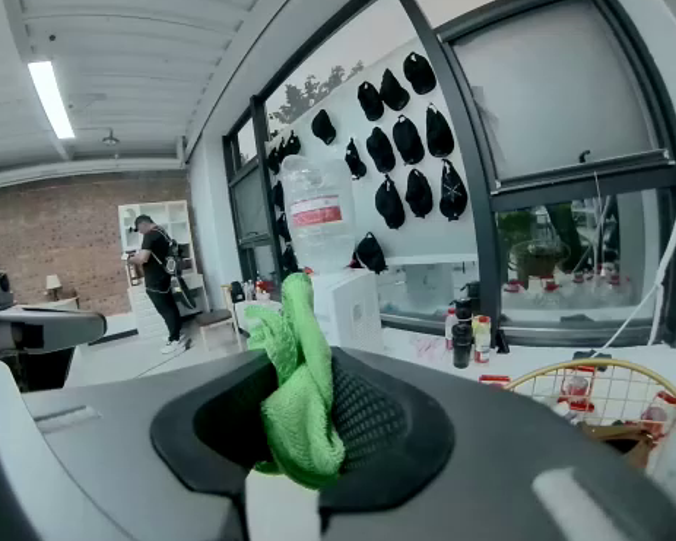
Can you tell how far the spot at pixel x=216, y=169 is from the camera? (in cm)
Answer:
Approx. 237.0 cm.
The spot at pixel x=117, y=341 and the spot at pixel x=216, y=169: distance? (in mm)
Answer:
Approx. 2758 mm.
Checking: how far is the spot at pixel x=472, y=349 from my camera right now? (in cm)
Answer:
Approx. 86.4 cm.
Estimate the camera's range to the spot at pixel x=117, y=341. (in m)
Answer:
Approx. 2.081 m.
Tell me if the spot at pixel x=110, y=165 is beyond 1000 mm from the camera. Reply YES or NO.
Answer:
YES.
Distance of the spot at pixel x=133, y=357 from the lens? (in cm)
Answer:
Approx. 177.3 cm.
